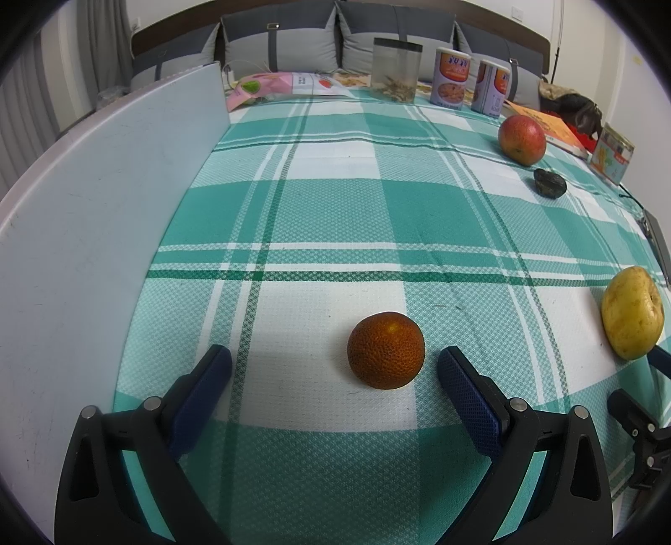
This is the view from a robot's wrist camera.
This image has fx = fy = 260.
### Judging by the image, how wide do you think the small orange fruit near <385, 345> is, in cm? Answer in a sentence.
From the image, the width of the small orange fruit near <385, 345> is estimated at 3.0 centimeters.

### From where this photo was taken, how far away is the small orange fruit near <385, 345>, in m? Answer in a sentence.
The z-distance from the camera to the small orange fruit near <385, 345> is 0.090 meters.

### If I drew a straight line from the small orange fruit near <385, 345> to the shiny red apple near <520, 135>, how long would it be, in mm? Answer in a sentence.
A straight line from the small orange fruit near <385, 345> to the shiny red apple near <520, 135> would be 302 millimeters long.

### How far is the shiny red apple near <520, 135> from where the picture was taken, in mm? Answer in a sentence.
In this image, the depth of the shiny red apple near <520, 135> is roughly 208 millimeters.

